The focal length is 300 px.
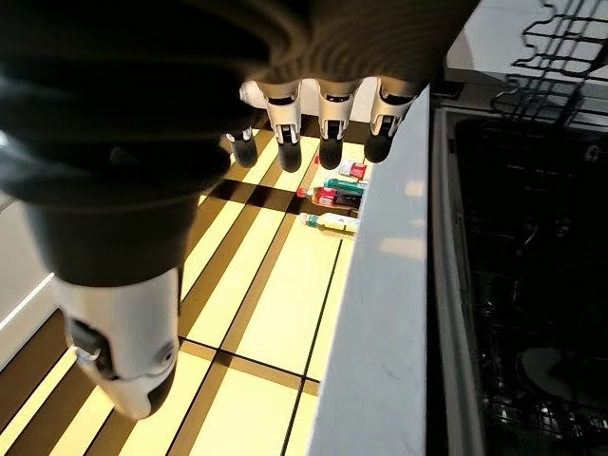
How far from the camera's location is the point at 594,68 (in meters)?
0.295

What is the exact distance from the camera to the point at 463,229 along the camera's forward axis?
25.8cm

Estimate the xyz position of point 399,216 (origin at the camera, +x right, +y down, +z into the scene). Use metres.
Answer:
(0.065, -0.016, 0.177)

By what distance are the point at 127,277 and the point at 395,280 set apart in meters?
0.117

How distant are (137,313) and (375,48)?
8.4 cm

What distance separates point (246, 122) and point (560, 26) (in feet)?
1.269

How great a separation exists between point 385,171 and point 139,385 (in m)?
0.188

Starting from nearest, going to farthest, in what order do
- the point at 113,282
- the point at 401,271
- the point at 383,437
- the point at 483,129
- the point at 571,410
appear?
the point at 113,282 < the point at 383,437 < the point at 401,271 < the point at 571,410 < the point at 483,129

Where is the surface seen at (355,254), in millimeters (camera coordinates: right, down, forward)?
(35, 6, 157)

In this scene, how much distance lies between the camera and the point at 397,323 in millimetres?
127

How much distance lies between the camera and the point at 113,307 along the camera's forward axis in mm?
68

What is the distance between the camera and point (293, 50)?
66mm

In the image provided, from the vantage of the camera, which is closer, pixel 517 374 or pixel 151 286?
pixel 151 286

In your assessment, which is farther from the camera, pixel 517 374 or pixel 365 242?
pixel 517 374

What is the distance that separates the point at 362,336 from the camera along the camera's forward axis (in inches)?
4.86

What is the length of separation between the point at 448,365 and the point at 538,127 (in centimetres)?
35.6

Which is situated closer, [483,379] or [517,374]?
[483,379]

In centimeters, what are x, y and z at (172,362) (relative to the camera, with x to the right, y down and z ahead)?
(-3.4, 3.5, 8.7)

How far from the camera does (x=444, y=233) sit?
24.2cm

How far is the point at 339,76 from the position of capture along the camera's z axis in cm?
8.0

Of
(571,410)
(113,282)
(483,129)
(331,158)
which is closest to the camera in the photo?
(113,282)

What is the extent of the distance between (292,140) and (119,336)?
12.3 cm

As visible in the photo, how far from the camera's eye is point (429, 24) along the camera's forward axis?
0.218 feet
